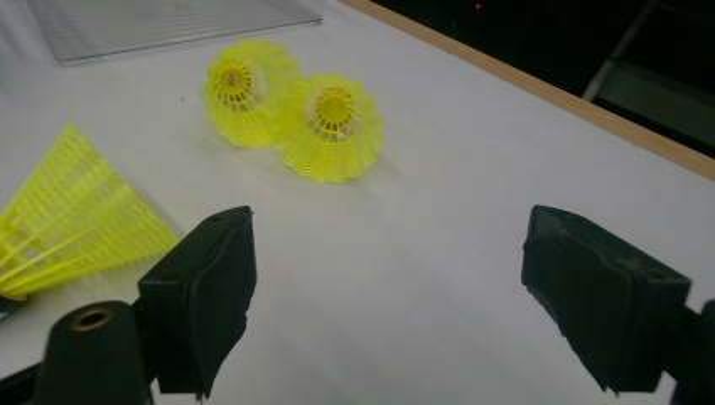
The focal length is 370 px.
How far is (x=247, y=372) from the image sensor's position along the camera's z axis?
0.143 metres

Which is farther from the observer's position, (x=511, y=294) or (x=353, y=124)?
(x=353, y=124)

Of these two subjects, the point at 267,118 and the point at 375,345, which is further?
the point at 267,118

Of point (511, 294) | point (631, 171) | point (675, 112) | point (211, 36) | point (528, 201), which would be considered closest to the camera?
point (511, 294)

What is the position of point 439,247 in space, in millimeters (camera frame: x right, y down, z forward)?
(46, 25, 203)

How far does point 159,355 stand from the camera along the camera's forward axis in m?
0.064

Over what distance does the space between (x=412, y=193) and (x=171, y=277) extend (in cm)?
18.2

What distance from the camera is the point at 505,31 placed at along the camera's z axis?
152.9 centimetres

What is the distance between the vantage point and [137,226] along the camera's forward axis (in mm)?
142

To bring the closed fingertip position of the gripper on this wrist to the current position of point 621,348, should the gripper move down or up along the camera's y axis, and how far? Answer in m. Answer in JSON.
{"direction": "down", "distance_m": 0.019}

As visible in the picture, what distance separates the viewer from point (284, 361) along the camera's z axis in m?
0.147

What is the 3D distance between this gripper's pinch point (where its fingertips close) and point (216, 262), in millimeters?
55

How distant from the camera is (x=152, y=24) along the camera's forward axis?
0.340 m

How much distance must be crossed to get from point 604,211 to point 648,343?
0.221 metres

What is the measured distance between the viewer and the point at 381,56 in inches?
14.36

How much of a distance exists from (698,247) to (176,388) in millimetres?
312

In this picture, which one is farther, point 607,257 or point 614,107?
point 614,107

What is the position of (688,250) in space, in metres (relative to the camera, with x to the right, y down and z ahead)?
(0.216, 0.031, 0.237)

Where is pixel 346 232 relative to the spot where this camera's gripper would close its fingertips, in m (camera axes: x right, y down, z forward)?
(-0.014, 0.010, 0.087)

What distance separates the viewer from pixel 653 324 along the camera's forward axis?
2.46 inches

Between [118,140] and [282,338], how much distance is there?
0.541ft

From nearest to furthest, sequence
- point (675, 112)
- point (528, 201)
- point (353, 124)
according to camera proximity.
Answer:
point (353, 124) < point (528, 201) < point (675, 112)

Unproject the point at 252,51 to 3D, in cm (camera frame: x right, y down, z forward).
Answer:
(-6.4, -9.2, 22.3)

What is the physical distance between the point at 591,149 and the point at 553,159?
0.159 ft

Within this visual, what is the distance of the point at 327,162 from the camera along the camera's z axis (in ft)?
0.739

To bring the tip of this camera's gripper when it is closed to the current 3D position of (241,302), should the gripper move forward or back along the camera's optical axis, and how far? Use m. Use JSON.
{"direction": "back", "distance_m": 0.029}

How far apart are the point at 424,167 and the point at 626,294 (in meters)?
0.191
